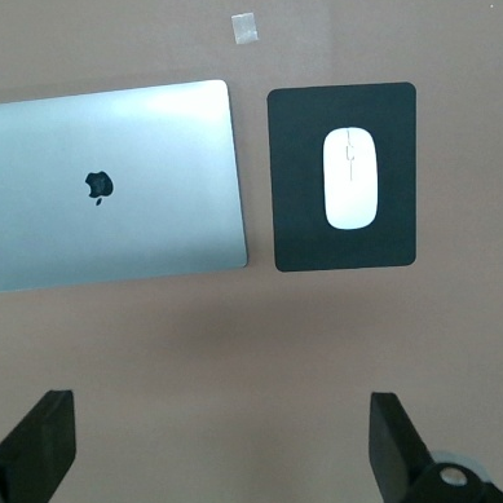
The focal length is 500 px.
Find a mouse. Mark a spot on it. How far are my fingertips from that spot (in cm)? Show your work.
Where the fingertips would meet: at (223, 404), depth ~ 16.4 cm
Mouse: at (349, 157), depth ~ 55.9 cm
Forward = object depth - fingertip depth = 55.9 - 16.4 = 39.5 cm
Right of the fingertips ~ 11.6 cm
Down from the fingertips ~ -12.7 cm
Straight-line distance = sqrt(forward**2 + right**2 + down**2) = sqrt(39.5**2 + 11.6**2 + (-12.7)**2) = 43.1 cm
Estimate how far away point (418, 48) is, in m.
0.539
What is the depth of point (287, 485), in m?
0.634
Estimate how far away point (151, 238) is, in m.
0.566
